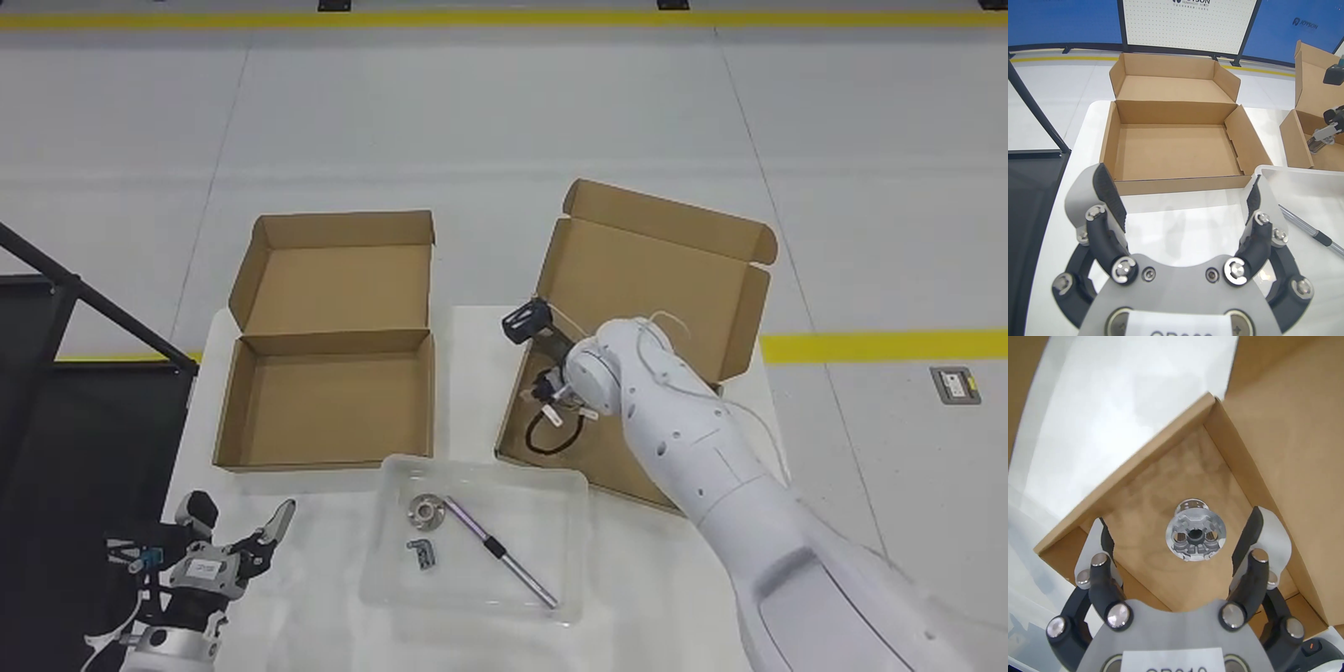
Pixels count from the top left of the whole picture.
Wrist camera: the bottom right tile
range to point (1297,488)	10.4 centimeters
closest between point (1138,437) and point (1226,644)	Point (1226,644)
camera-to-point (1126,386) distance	15.3 centimeters
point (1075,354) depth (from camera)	14.4 centimeters
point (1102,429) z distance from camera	17.0 centimeters
